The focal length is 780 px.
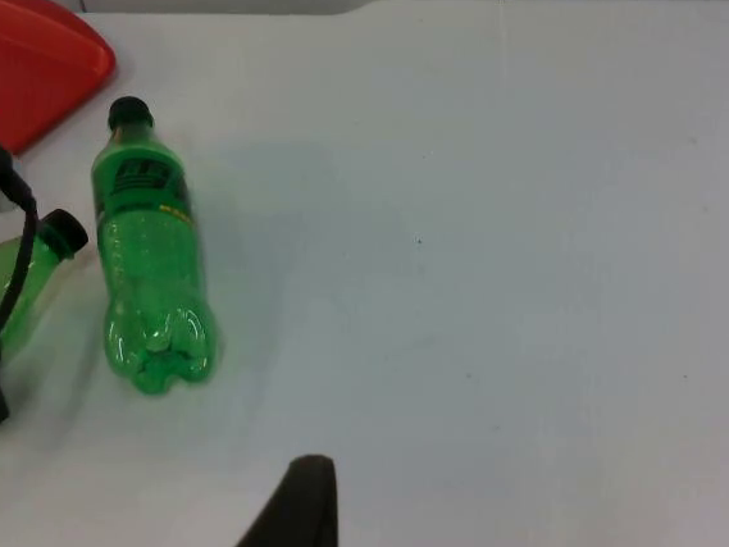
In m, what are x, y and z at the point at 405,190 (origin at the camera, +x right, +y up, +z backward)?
(0.030, 0.060, -0.565)

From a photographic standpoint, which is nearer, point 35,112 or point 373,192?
point 373,192

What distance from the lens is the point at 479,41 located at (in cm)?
68.8

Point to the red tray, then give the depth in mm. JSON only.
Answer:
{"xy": [26, 55], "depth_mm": 675}

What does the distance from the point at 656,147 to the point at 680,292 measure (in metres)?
0.142

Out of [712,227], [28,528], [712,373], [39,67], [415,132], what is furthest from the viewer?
[39,67]

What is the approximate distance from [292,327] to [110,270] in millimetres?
112

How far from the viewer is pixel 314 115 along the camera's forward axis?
0.624 m

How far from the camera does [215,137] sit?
23.98 inches

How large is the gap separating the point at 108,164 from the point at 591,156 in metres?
0.341

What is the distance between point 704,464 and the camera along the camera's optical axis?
1.366 ft

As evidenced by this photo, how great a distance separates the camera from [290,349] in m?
0.473

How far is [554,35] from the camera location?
69.2 cm

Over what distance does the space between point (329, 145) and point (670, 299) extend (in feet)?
0.884

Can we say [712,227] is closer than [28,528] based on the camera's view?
No

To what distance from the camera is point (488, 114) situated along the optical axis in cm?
62.0

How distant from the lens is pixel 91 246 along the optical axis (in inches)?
21.03

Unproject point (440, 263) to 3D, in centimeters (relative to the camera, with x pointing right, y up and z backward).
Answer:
(5.0, 0.7, -51.7)
